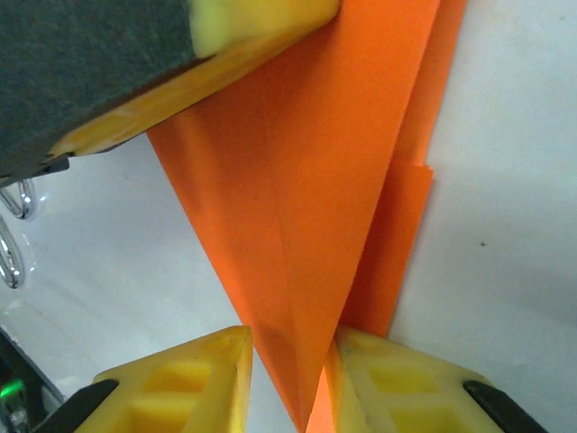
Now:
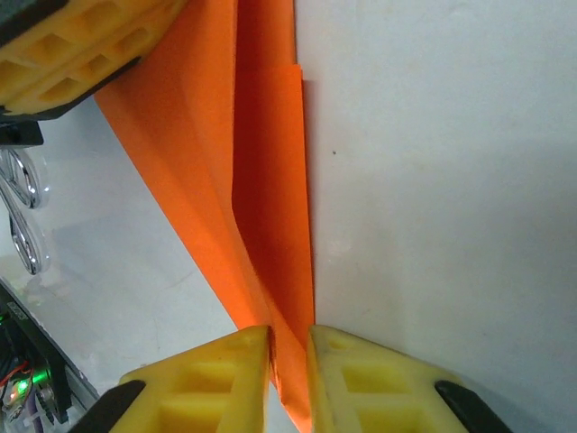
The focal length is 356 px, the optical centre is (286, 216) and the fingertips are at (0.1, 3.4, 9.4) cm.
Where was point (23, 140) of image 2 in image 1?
[52, 170]
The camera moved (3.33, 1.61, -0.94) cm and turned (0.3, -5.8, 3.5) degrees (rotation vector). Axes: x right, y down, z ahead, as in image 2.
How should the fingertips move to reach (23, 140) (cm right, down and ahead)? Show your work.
Match in image 1: (52, 170)
Lens distortion: small
Corrected for the turn = (52, 170) rotated by (-0.3, 5.8, -3.5) degrees = (99, 187)
Shift in x = 99 - 23 = 76 px
Pixels from centre = 99 - 286 = -187 px
Depth = (focal length · move right - pixels from centre · move ahead) / shift = (356 · 3.33 - (-187) · (-0.94)) / 76 = (1185.48 - 175.78) / 76 = 1009.7 / 76 = 13.3 cm
Right of the camera ≈ -10.0 cm
Down from the camera ≈ -2.9 cm
Offset = (right, down, depth) - fingertips = (-10.0, -2.9, 13.3) - (0.1, 3.4, 9.4) = (-10.1, -6.3, 3.9) cm
Would the fingertips close on that exact spot? no
